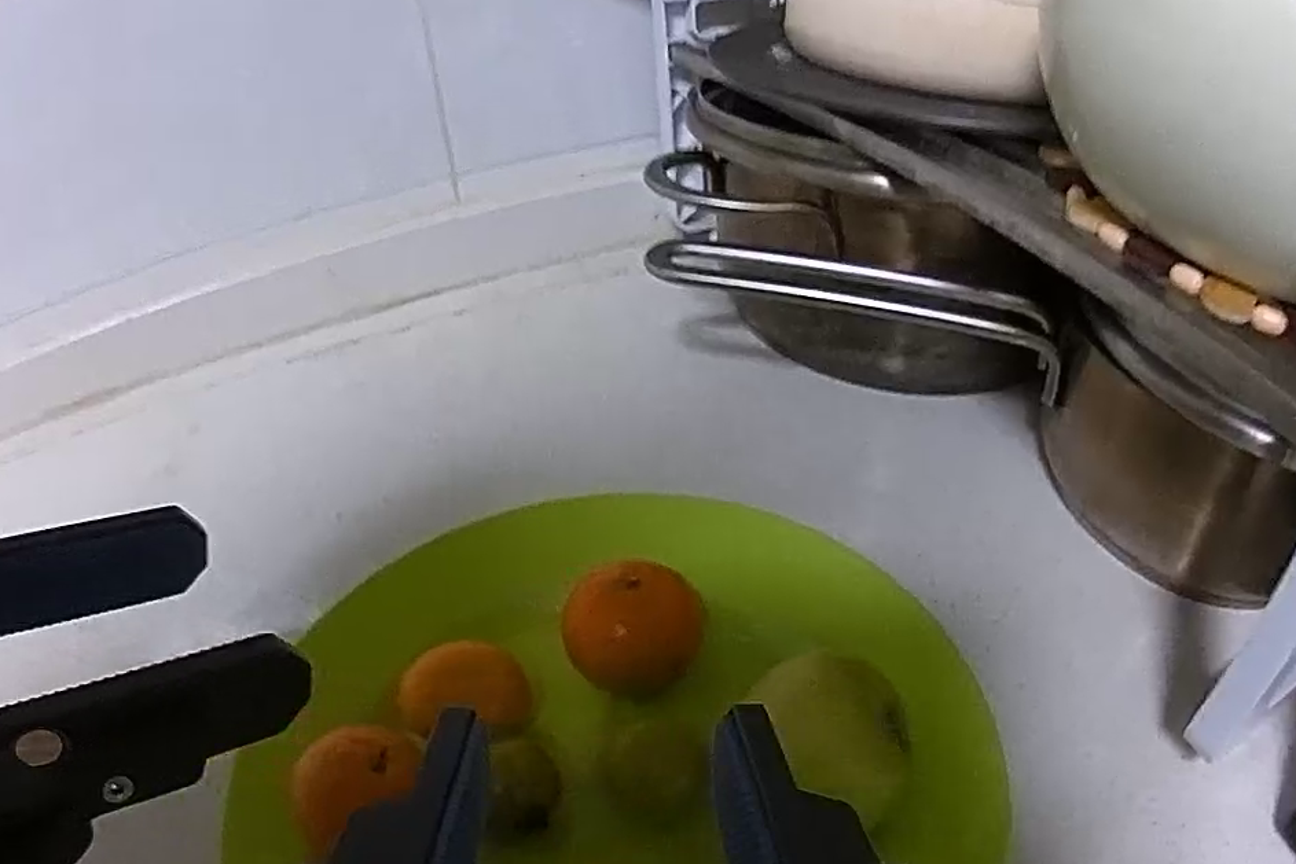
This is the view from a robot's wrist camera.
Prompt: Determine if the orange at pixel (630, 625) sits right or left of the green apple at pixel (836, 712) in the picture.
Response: left

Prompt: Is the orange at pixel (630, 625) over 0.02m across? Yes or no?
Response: yes

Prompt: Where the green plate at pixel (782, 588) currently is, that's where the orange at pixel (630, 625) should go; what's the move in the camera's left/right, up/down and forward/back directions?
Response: 0.051m right; 0.007m up; 0.031m forward

